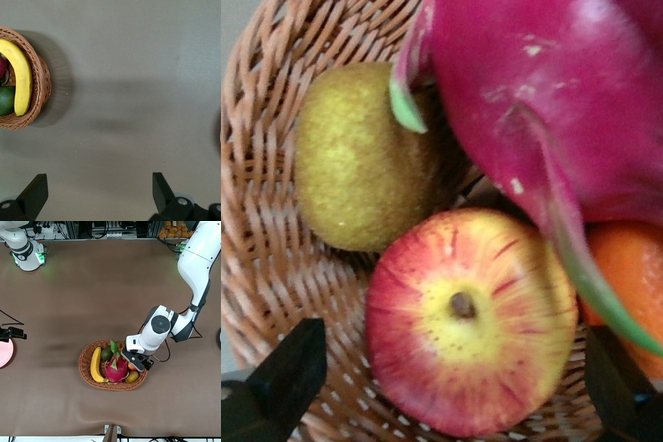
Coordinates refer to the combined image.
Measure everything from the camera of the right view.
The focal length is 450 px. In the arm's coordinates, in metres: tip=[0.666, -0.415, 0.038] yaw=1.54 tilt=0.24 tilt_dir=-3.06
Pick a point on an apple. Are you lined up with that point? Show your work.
Apple: at (468, 318)
Where the gripper would land: (457, 347)
Gap right in the picture ≈ 0.007 m
Gap up in the picture ≈ 0.014 m
Picture right, in the arm's axes = (cos(yaw), sin(yaw)) = (cos(1.54), sin(1.54)) = (0.031, 1.000)
Picture up, in the arm's axes = (-sin(yaw), cos(yaw)) = (-1.000, 0.031)
Move = gap right × picture right + gap up × picture up = 0.007 × (0.031, 1.000) + 0.014 × (-1.000, 0.031) = (-0.014, 0.007) m
Goal = tip + move = (0.666, -0.415) + (-0.014, 0.007) = (0.652, -0.408) m
Length of the move = √((-0.014)² + 0.007²) = 0.016 m
Lined up (within 0.02 m)? 0.016 < 0.02, so yes
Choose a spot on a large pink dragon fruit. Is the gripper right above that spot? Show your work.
Large pink dragon fruit: at (575, 93)
Where the gripper would land: (457, 347)
Gap right in the picture ≈ 0.036 m
Gap up in the picture ≈ 0.075 m
Picture right, in the arm's axes = (cos(yaw), sin(yaw)) = (cos(1.54), sin(1.54)) = (0.031, 1.000)
Picture up, in the arm's axes = (-sin(yaw), cos(yaw)) = (-1.000, 0.031)
Move = gap right × picture right + gap up × picture up = 0.036 × (0.031, 1.000) + 0.075 × (-1.000, 0.031) = (-0.074, 0.038) m
Goal = tip + move = (0.666, -0.415) + (-0.074, 0.038) = (0.592, -0.377) m
Length of the move = √((-0.074)² + 0.038²) = 0.083 m
Lined up (within 0.02 m)? 0.083 ≥ 0.02, so no
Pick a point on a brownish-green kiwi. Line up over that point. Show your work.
Brownish-green kiwi: at (361, 175)
Where the gripper would land: (457, 347)
Gap right in the picture ≈ -0.029 m
Gap up in the picture ≈ 0.061 m
Picture right, in the arm's axes = (cos(yaw), sin(yaw)) = (cos(1.54), sin(1.54)) = (0.031, 1.000)
Picture up, in the arm's axes = (-sin(yaw), cos(yaw)) = (-1.000, 0.031)
Move = gap right × picture right + gap up × picture up = -0.029 × (0.031, 1.000) + 0.061 × (-1.000, 0.031) = (-0.062, -0.027) m
Goal = tip + move = (0.666, -0.415) + (-0.062, -0.027) = (0.604, -0.442) m
Length of the move = √((-0.062)² + (-0.027)²) = 0.068 m
Lined up before moving (within 0.02 m)? 0.068 ≥ 0.02, so no
